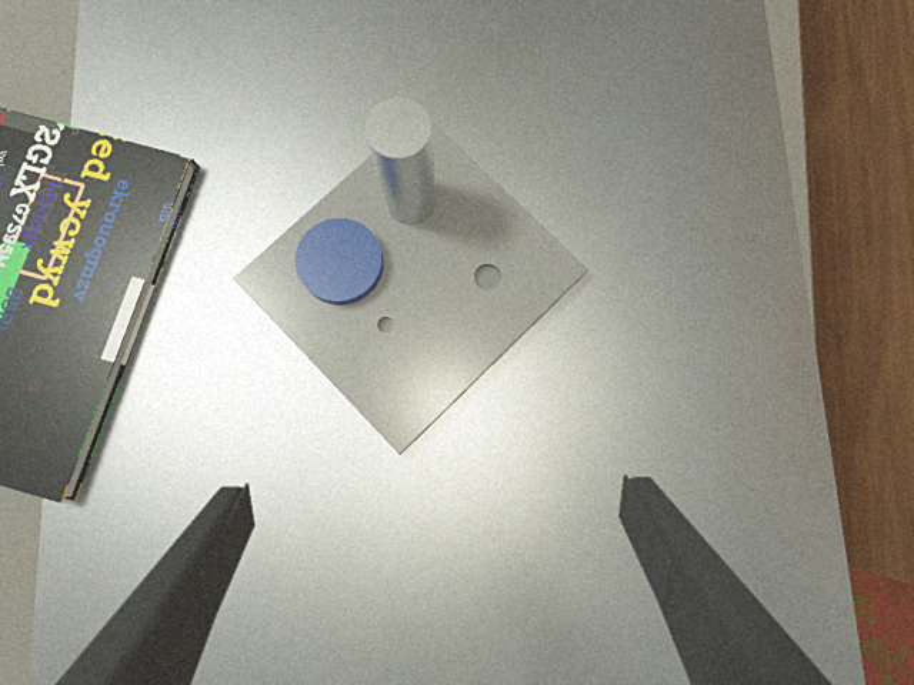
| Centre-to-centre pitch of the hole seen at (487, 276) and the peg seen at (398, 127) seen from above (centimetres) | 5 centimetres |
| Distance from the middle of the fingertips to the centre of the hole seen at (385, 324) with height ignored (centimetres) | 7 centimetres |
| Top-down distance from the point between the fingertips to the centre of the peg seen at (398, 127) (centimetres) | 12 centimetres |
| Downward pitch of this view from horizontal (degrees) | 80° |
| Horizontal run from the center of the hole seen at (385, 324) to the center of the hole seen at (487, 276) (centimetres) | 5 centimetres |
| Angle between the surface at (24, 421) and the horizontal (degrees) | 0° |
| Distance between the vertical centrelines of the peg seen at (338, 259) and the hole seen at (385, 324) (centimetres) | 3 centimetres |
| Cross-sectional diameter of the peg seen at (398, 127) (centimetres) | 2 centimetres |
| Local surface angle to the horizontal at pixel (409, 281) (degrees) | 0° |
